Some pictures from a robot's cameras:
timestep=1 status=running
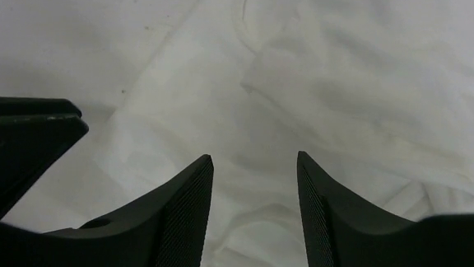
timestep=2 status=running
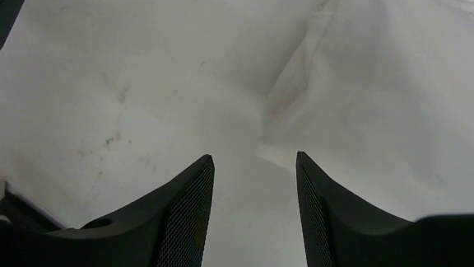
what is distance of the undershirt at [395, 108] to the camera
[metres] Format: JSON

{"value_m": 0.189}

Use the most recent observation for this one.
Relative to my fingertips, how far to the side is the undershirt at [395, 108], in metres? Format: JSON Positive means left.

{"left_m": -0.082}

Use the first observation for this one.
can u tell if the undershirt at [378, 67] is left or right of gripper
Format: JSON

{"value": "right"}

